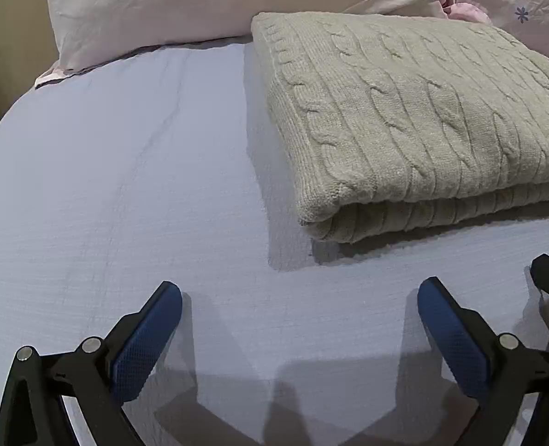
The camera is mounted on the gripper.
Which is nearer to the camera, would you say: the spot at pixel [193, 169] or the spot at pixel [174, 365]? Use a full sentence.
From the camera's viewpoint, the closer of the spot at pixel [193, 169] and the spot at pixel [174, 365] is the spot at pixel [174, 365].
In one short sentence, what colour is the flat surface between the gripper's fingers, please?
The surface is a pale bluish-lavender.
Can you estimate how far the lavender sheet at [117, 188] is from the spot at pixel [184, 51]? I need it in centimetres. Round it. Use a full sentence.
The actual distance between the spot at pixel [184, 51] and the lavender sheet at [117, 188] is close to 17 cm.
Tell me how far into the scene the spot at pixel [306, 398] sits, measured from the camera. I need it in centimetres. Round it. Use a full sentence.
The depth of the spot at pixel [306, 398] is 9 cm.
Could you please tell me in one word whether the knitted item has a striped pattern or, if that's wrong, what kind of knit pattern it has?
Cable
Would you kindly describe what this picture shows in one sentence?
A folded, cream knitted item lies on a pale lavender cloth-like surface, with two dark gripper fingers in the foreground and some light-coloured fabric items along the far edge.
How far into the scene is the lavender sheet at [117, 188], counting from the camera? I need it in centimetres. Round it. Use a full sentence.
From the viewpoint of this photo, the lavender sheet at [117, 188] is 16 cm away.
